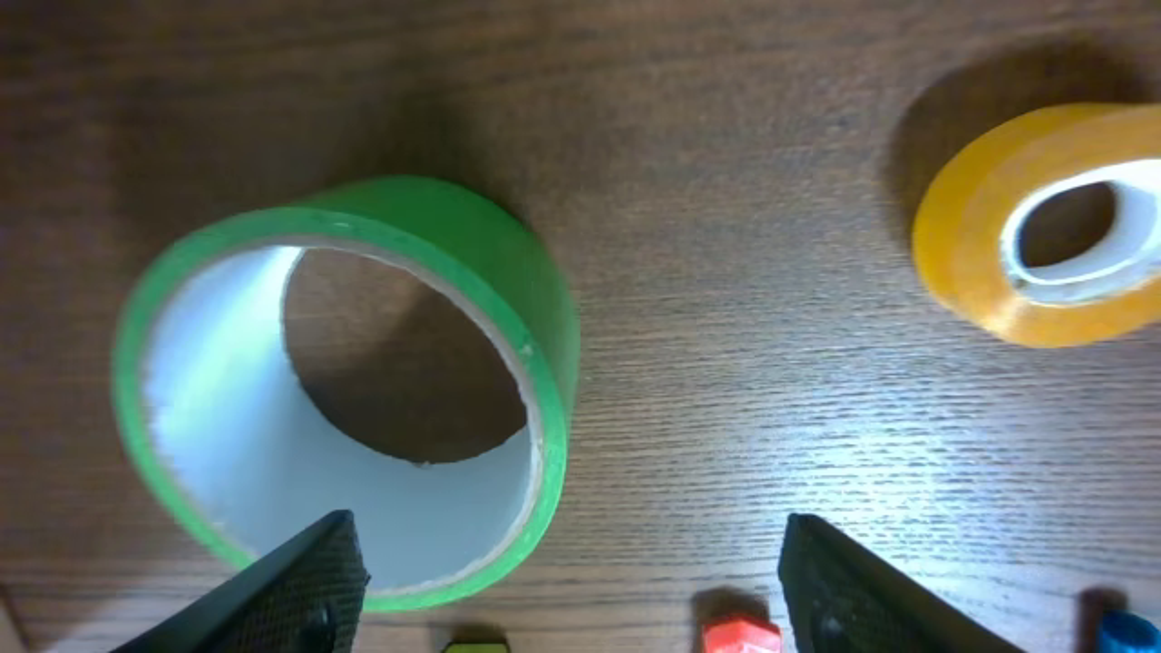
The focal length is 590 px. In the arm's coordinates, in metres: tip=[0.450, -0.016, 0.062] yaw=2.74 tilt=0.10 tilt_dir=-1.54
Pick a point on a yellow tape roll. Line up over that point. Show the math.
Yellow tape roll: at (1071, 302)
Going straight down, the gripper lands at: (579, 471)
Gap right in the image: about 0.107 m
Gap up in the image: about 0.027 m
Image right, in the arm's axes = (cos(yaw), sin(yaw)) = (cos(2.74), sin(2.74)) = (-0.920, 0.391)
Image up, in the arm's axes = (-sin(yaw), cos(yaw)) = (-0.391, -0.920)
Move = gap right * image right + gap up * image up = 0.107 * (-0.920, 0.391) + 0.027 * (-0.391, -0.920) = (-0.109, 0.017) m
Target = tip + move = (0.450, -0.016) + (-0.109, 0.017) = (0.341, 0.001) m
Length of the move = sqrt((-0.109)^2 + 0.017^2) = 0.110 m
Already lined up (within 0.02 m)? 0.110 >= 0.02, so no
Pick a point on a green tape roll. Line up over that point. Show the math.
Green tape roll: at (247, 463)
Going straight down, the gripper lands at: (579, 471)
Gap right in the image: about -0.078 m
Gap up in the image: about -0.013 m
Image right, in the arm's axes = (cos(yaw), sin(yaw)) = (cos(2.74), sin(2.74)) = (-0.920, 0.391)
Image up, in the arm's axes = (-sin(yaw), cos(yaw)) = (-0.391, -0.920)
Move = gap right * image right + gap up * image up = -0.078 * (-0.920, 0.391) + (-0.013) * (-0.391, -0.920) = (0.077, -0.019) m
Target = tip + move = (0.450, -0.016) + (0.077, -0.019) = (0.527, -0.035) m
Length of the move = sqrt(0.077^2 + (-0.019)^2) = 0.079 m
Already lined up (within 0.02 m)? 0.079 >= 0.02, so no
